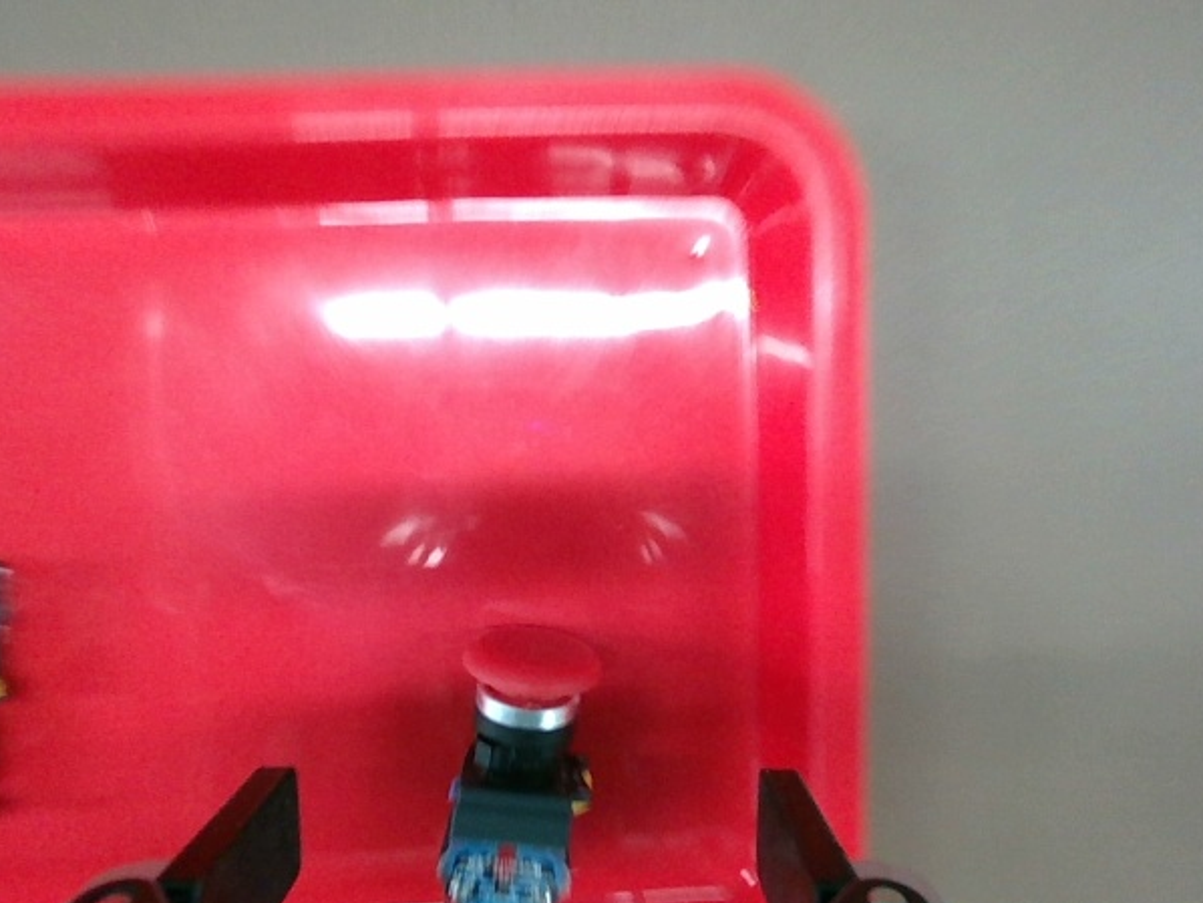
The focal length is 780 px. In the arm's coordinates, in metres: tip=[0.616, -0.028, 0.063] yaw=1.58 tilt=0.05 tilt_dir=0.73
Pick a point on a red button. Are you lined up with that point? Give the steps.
Red button: at (522, 775)
Where the gripper would land: (535, 711)
Offset right in the image ≈ -0.004 m
Offset up in the image ≈ -0.020 m
Image right, in the arm's axes = (cos(yaw), sin(yaw)) = (cos(1.58), sin(1.58)) = (-0.009, 1.000)
Image up, in the arm's axes = (-sin(yaw), cos(yaw)) = (-1.000, -0.009)
Move = offset right × image right + offset up × image up = -0.004 × (-0.009, 1.000) + (-0.020) × (-1.000, -0.009) = (0.020, -0.004) m
Target = tip + move = (0.616, -0.028) + (0.020, -0.004) = (0.636, -0.032) m
Distance to move = √(0.020² + (-0.004)²) = 0.02040 m
Lined up (within 0.02 m)? 0.02040 ≥ 0.02, so no
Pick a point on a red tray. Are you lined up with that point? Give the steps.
Red tray: at (332, 503)
Where the gripper would land: (535, 711)
Offset right in the image ≈ -0.059 m
Offset up in the image ≈ 0.052 m
Image right, in the arm's axes = (cos(yaw), sin(yaw)) = (cos(1.58), sin(1.58)) = (-0.009, 1.000)
Image up, in the arm's axes = (-sin(yaw), cos(yaw)) = (-1.000, -0.009)
Move = offset right × image right + offset up × image up = -0.059 × (-0.009, 1.000) + 0.052 × (-1.000, -0.009) = (-0.051, -0.059) m
Target = tip + move = (0.616, -0.028) + (-0.051, -0.059) = (0.565, -0.087) m
Distance to move = √((-0.051)² + (-0.059)²) = 0.078 m
Lined up (within 0.02 m)? 0.078 ≥ 0.02, so no
